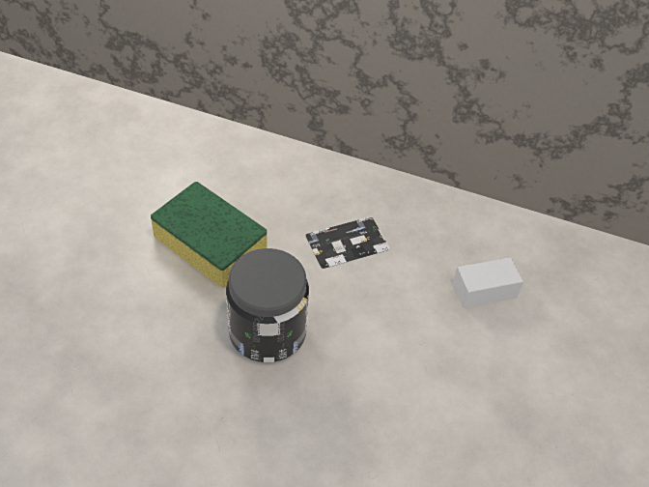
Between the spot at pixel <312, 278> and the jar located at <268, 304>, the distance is 15.0 centimeters.
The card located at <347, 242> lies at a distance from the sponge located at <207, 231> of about 16.4 centimeters.
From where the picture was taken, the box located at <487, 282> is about 90.8 centimeters away.
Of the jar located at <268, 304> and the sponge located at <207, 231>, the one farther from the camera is the sponge.
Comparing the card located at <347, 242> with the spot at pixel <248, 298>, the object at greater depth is the card located at <347, 242>.
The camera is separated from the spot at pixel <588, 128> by 133.1 centimeters.
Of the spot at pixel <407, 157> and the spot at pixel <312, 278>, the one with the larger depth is the spot at pixel <407, 157>.
